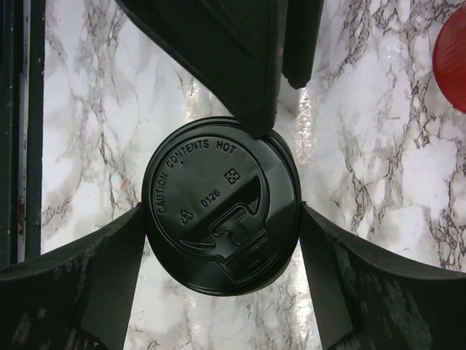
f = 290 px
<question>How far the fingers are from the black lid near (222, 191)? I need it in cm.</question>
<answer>My estimate: 1.8 cm.</answer>
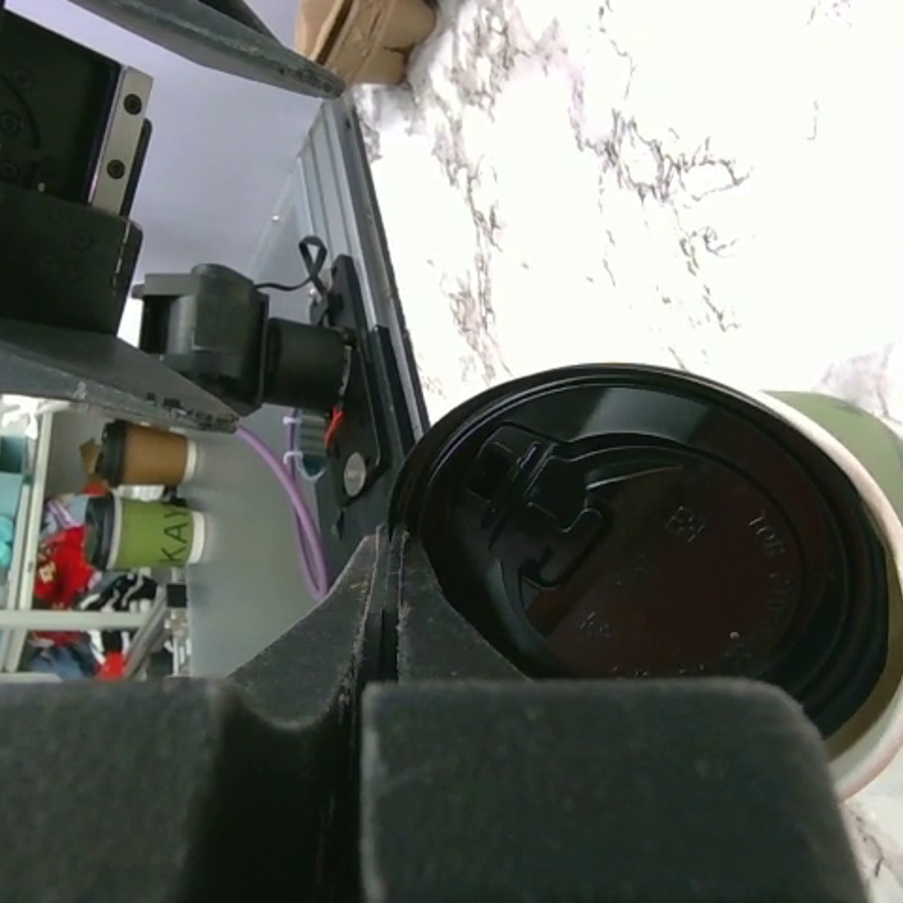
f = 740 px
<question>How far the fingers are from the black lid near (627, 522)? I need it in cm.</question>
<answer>My estimate: 5.7 cm.</answer>
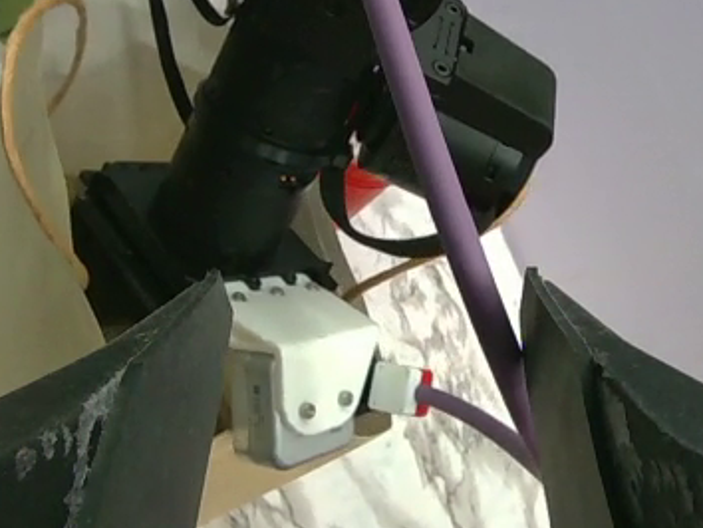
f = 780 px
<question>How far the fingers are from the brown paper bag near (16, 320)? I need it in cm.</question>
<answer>My estimate: 26.1 cm.</answer>
